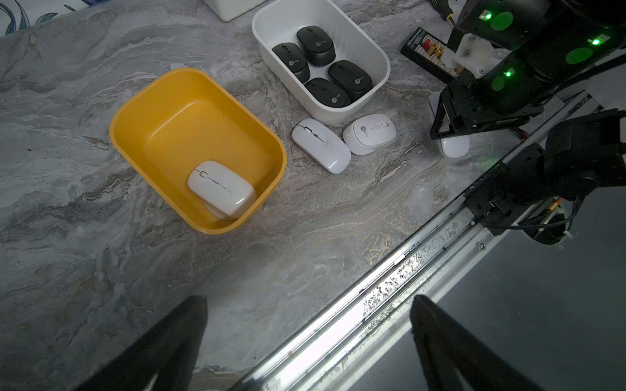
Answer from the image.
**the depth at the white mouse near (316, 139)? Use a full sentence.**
Seen from the camera, the white mouse near (316, 139) lies at a depth of 0.372 m.

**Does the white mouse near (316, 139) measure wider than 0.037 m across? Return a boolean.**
True

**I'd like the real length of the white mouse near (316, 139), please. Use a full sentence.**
Measured end to end, the white mouse near (316, 139) is approximately 0.110 m.

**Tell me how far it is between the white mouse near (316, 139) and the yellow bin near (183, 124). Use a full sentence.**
Going straight from the white mouse near (316, 139) to the yellow bin near (183, 124) covers 0.235 m.

